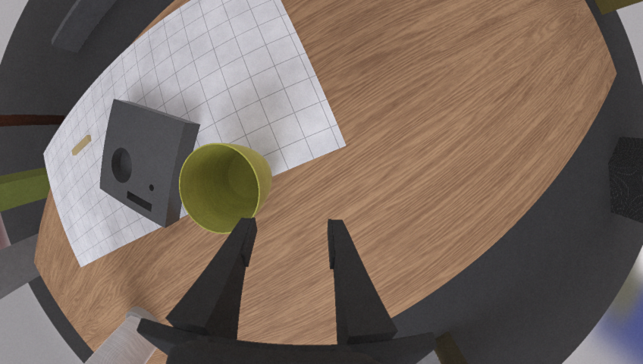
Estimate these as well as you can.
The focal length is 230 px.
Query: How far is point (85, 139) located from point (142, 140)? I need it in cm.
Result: Approx. 17 cm.
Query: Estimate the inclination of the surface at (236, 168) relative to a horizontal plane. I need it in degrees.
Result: Approx. 0 degrees.
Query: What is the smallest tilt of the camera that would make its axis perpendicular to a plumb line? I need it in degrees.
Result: Approx. 81 degrees.
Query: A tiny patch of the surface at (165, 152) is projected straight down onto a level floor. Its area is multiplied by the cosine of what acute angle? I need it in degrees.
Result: Approx. 0 degrees.
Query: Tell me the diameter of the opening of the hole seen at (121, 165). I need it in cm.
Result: Approx. 4 cm.
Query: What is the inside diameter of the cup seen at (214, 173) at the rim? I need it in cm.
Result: Approx. 7 cm.
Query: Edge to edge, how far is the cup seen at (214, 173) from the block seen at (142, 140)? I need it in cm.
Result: Approx. 4 cm.
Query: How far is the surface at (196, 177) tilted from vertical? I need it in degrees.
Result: Approx. 3 degrees.
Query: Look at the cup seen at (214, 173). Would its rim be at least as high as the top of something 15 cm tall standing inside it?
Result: Nope.
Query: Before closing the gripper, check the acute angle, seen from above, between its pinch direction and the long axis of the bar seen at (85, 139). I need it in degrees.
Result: Approx. 19 degrees.
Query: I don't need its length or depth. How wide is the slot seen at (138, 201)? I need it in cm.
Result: Approx. 1 cm.
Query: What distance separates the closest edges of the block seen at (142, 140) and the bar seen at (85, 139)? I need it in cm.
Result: Approx. 8 cm.
